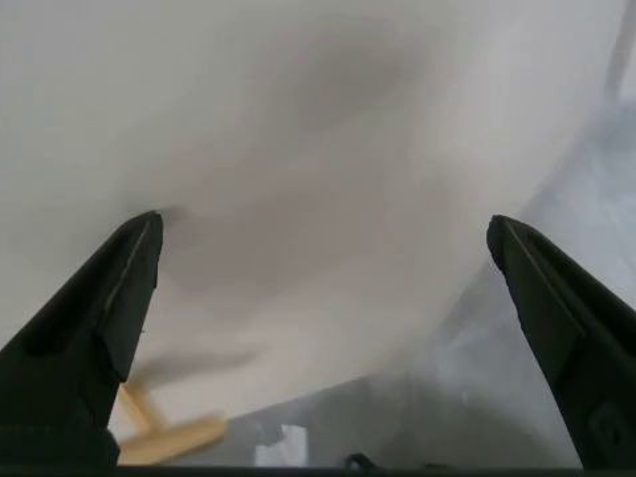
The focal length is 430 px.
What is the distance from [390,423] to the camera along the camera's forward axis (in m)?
0.693

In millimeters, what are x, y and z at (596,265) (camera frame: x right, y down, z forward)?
(380, 37, 607)

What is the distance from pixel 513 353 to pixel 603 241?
0.195 m

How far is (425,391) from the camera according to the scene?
26.64 inches

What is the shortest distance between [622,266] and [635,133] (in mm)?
187

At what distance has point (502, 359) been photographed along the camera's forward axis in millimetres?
633

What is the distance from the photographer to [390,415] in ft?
2.282

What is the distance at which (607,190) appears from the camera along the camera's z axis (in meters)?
0.618

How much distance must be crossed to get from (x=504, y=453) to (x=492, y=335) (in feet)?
0.524

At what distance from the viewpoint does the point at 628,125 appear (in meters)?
0.619

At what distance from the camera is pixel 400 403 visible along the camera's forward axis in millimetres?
691

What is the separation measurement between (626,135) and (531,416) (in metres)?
0.409

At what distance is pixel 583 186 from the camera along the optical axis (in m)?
0.629

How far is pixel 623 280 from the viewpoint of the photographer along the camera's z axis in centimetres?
58.9

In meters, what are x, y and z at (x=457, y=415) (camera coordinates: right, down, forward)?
(0.205, 0.260, 0.646)

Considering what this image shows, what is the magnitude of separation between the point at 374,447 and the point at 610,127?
0.592 m

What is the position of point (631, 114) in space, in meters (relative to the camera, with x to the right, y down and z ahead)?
(0.436, -0.173, 0.621)
